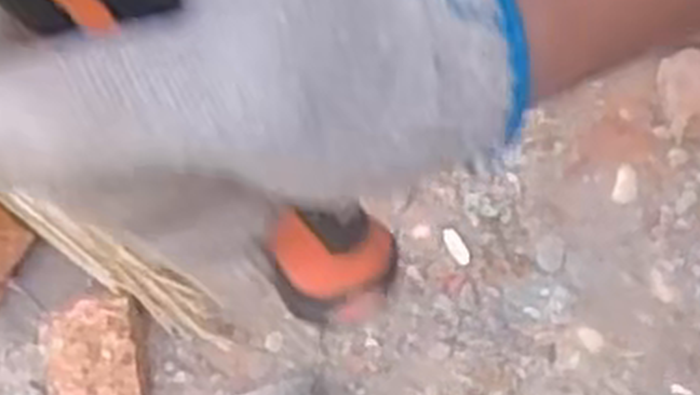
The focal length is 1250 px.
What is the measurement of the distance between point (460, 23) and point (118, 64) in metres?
0.080

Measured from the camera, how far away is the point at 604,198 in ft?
2.035

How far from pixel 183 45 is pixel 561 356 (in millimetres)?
381

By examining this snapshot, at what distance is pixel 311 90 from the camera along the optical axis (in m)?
0.253

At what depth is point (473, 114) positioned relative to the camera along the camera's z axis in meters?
0.283

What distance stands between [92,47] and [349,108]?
0.173 ft

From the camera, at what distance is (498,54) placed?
285 millimetres

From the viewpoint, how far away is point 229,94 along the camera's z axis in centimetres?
24.6

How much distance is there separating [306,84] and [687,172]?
0.415m

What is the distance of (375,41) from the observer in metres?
0.264

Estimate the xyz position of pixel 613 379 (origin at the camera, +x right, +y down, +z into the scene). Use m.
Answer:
(0.124, 0.085, 0.584)

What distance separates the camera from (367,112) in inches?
10.34

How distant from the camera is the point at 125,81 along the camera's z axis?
0.243 metres

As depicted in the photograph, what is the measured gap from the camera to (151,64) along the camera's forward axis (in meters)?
0.246

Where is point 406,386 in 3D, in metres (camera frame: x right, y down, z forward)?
(0.027, 0.089, 0.585)

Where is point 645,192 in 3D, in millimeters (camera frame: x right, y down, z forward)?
(146, -2, 620)

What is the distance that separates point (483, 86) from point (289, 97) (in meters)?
0.054
